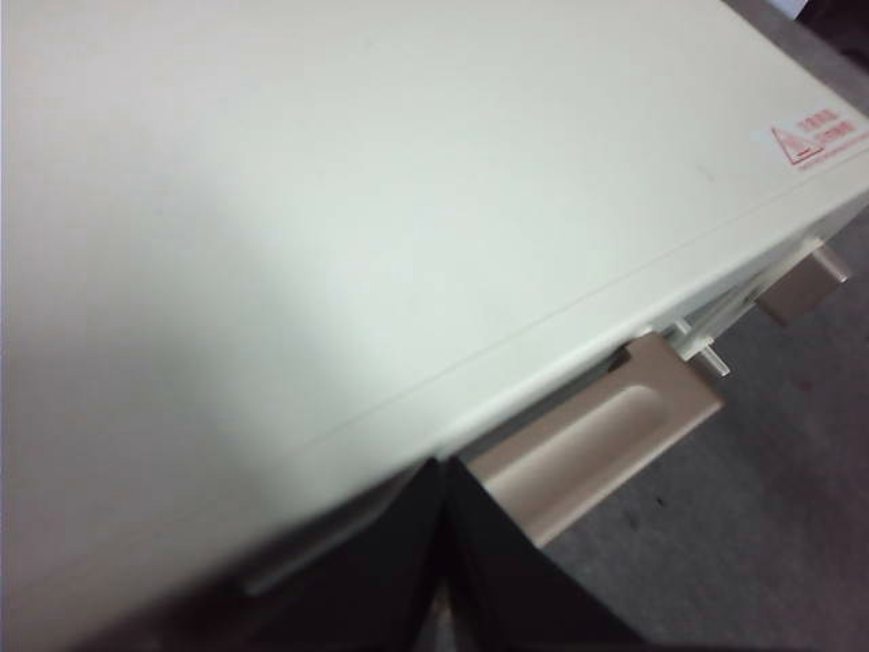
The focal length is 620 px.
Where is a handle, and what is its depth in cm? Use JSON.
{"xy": [547, 474], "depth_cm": 13.4}
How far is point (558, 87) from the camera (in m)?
0.190
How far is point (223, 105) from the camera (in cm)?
15.5
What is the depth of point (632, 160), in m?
0.179
